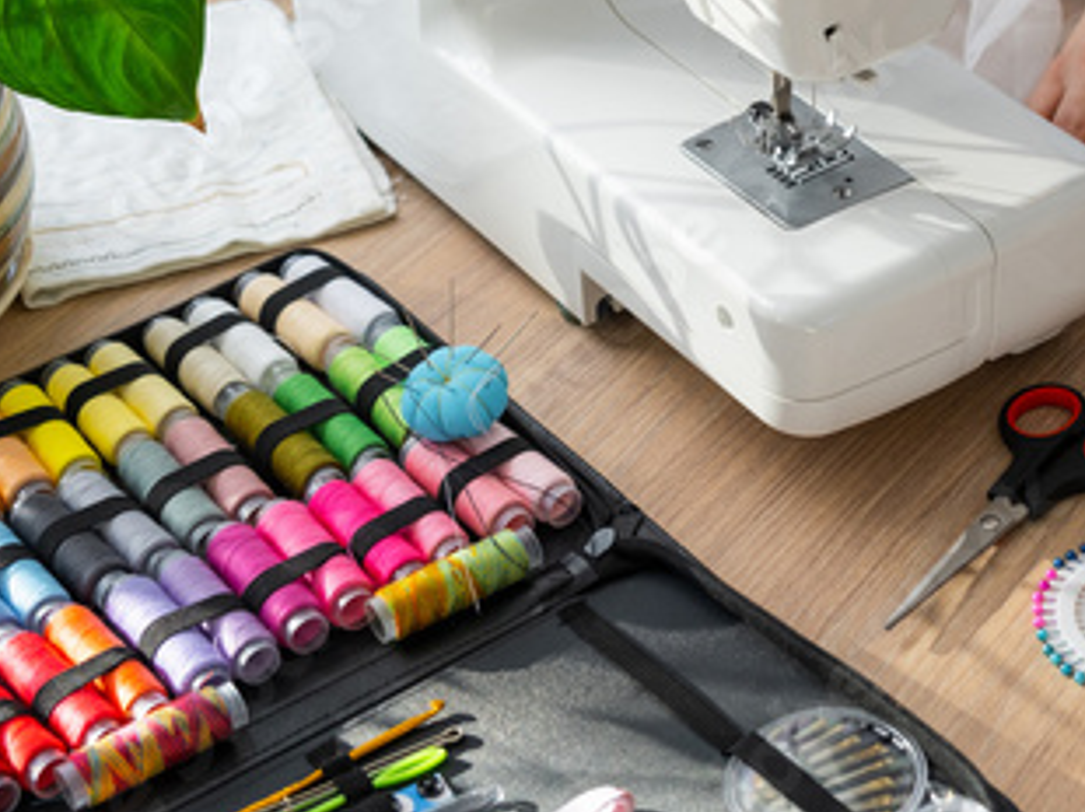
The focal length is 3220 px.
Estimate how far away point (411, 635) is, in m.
1.045
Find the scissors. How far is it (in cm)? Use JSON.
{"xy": [1044, 474], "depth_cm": 110.5}
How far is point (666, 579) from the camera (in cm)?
106.8
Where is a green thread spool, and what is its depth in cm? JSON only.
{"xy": [453, 586], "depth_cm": 104.3}
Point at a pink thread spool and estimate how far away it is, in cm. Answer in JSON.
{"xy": [330, 575], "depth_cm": 104.4}
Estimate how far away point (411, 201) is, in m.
1.247
